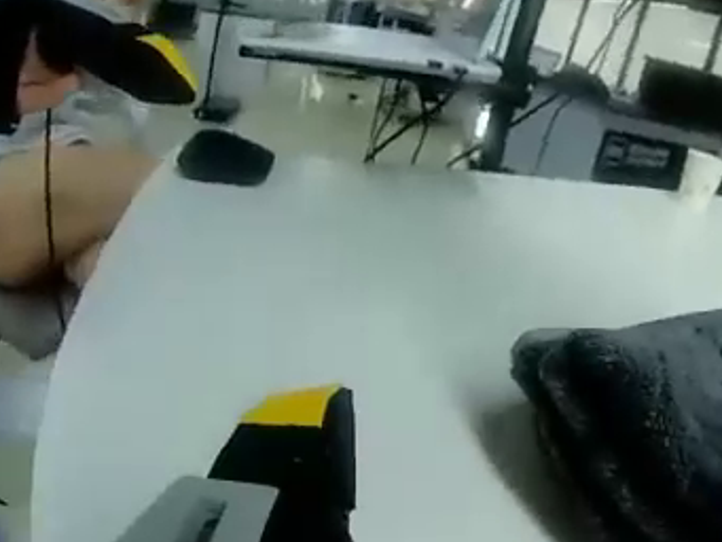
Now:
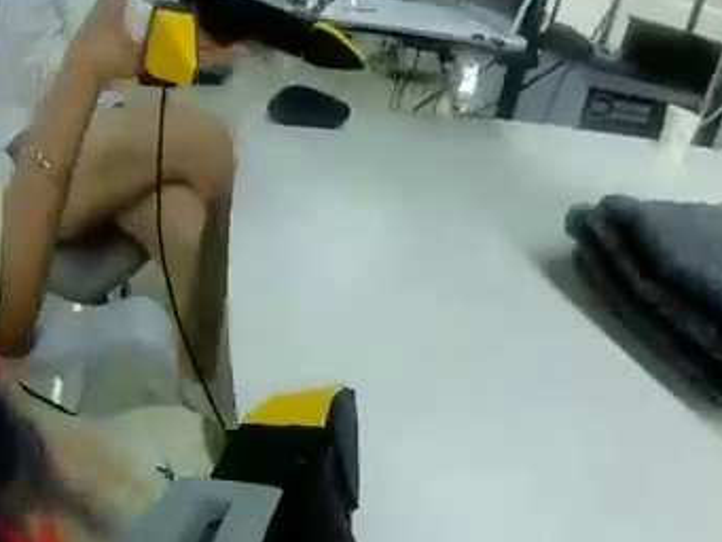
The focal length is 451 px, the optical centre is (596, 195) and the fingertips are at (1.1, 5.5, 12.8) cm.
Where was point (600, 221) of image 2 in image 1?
[560, 377]
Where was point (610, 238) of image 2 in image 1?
[577, 413]
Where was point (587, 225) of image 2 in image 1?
[541, 381]
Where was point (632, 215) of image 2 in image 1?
[613, 369]
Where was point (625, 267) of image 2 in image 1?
[603, 471]
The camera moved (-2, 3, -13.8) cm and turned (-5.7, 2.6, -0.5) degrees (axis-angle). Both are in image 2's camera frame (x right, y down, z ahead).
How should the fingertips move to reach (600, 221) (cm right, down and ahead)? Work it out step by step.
In image 1: (560, 377)
Lens distortion: small
With the camera's turn undone = (560, 377) rotated by (5.7, -2.6, 0.5) degrees = (540, 327)
Parallax in y = 327 - 221 = 106 px
Pixels from centre = 327 - 195 = 132 px
Depth = (focal length * move down - pixels from centre * move ahead) / parallax = (451 * 3 - 132 * (-13.8)) / 106 = (1353 - (-1821.6)) / 106 = 3174.6 / 106 = 29.9 cm
Right of the camera = (x - centre x) * depth / focal length = (600 - 596) * 29.9 / 451 = 0.3 cm
Down from the camera = (y - centre y) * depth / focal length = (221 - 195) * 29.9 / 451 = 1.7 cm
Offset = (right, down, depth) - fingertips = (0.3, 1.7, 29.9) - (1.1, 5.5, 12.8) = (-0.8, -3.8, 17.1) cm
Would the fingertips close on that exact spot? no
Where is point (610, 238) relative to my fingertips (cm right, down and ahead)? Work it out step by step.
In image 1: (577, 413)
Lens distortion: noticeable, but triangulation still works here
With the camera's turn undone = (577, 413) rotated by (5.7, -2.6, 0.5) degrees = (556, 360)
Parallax in y = 360 - 238 = 122 px
Pixels from centre = 360 - 195 = 165 px
Depth = (focal length * move down - pixels from centre * move ahead) / parallax = (451 * 3 - 165 * (-13.8)) / 122 = (1353 - (-2277)) / 122 = 3630 / 122 = 29.8 cm
Right of the camera = (x - centre x) * depth / focal length = (610 - 596) * 29.8 / 451 = 0.9 cm
Down from the camera = (y - centre y) * depth / focal length = (238 - 195) * 29.8 / 451 = 2.8 cm
Offset = (right, down, depth) - fingertips = (0.9, 2.8, 29.8) - (1.1, 5.5, 12.8) = (-0.2, -2.7, 17.0) cm
Would the fingertips close on that exact spot? no
